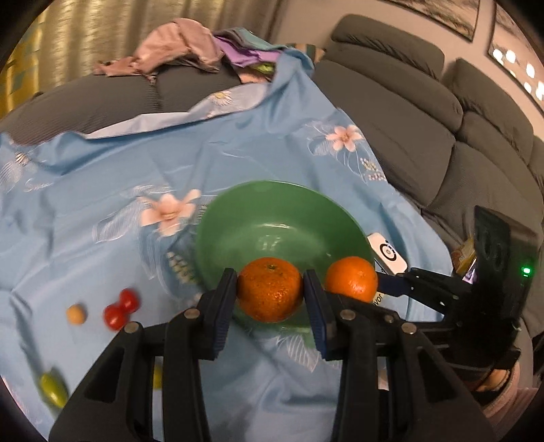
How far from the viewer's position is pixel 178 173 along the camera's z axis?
1.192 feet

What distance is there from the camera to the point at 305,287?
0.107 metres

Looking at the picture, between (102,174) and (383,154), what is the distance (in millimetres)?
779

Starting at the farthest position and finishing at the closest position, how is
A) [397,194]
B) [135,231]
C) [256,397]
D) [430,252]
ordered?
1. [397,194]
2. [430,252]
3. [135,231]
4. [256,397]

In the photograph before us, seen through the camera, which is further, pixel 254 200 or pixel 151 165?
pixel 151 165

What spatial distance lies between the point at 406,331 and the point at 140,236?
0.956ft

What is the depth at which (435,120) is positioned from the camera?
57.7 centimetres

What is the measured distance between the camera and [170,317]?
0.202m

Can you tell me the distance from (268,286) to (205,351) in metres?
0.051

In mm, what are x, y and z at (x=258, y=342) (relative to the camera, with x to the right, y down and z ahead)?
(-15, 133, 204)

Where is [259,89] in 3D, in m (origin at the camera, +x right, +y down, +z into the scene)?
(-0.040, -0.399, 0.538)

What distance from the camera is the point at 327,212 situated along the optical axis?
0.293 m

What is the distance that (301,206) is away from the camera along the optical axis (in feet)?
1.011

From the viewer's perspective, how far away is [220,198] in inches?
9.67

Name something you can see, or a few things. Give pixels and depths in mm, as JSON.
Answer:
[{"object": "darker orange", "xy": [269, 294], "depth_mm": 104}, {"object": "green bowl", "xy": [272, 218], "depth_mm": 316}]

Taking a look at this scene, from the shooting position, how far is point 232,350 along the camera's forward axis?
175 millimetres

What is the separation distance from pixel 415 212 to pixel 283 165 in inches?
16.09

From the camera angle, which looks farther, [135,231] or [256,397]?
[135,231]
